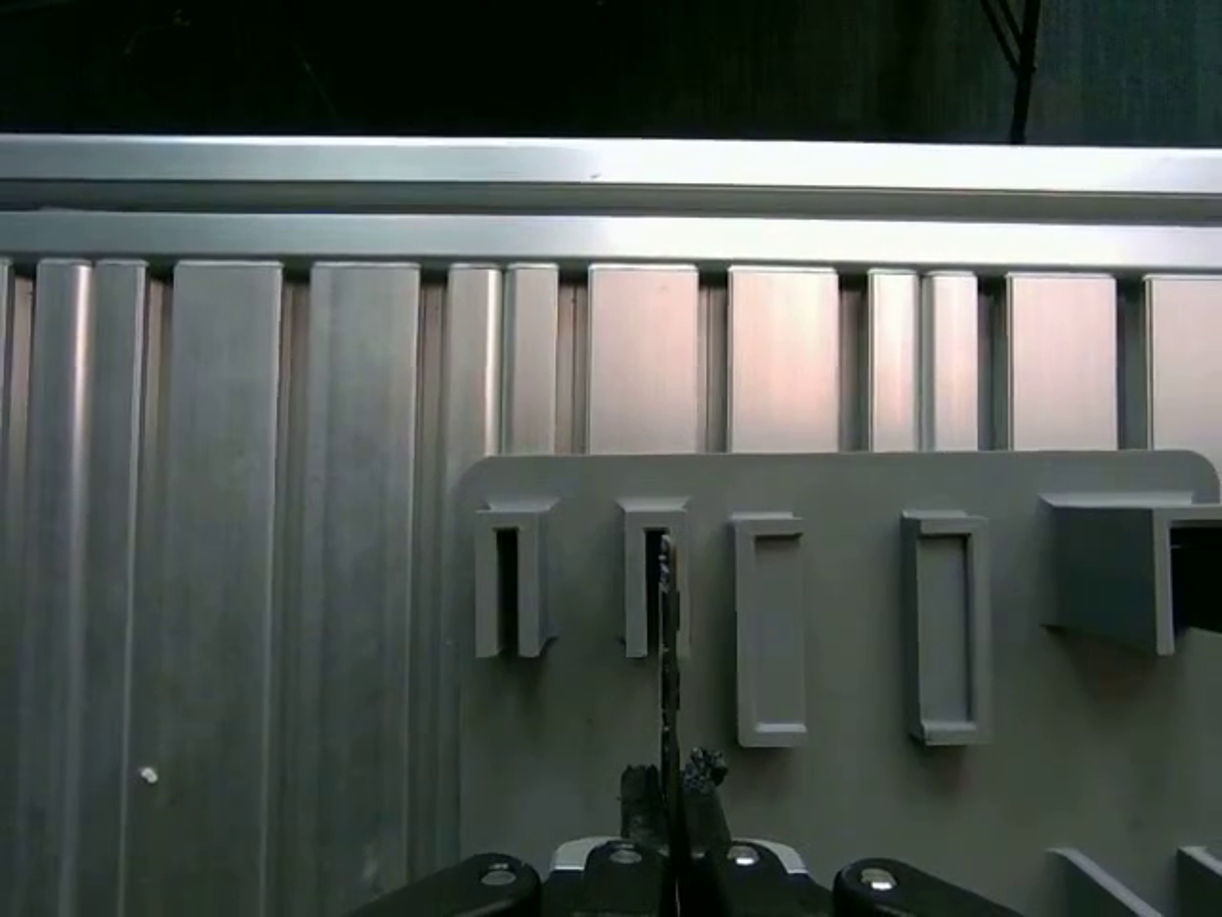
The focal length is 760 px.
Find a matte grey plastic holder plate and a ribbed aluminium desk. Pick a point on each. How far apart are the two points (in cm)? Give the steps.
Matte grey plastic holder plate: at (860, 801), depth ≈ 20.2 cm
Ribbed aluminium desk: at (230, 572), depth ≈ 21.0 cm
Difference across the image ≈ 18.3 cm
Depth difference = 21.0 - 20.2 = 0.8 cm
Distance = √(difference across the image² + depth difference²) = √(18.3² + 0.8²) = 18.3 cm
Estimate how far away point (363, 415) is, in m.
0.21
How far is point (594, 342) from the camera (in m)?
0.21
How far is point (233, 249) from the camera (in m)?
0.21
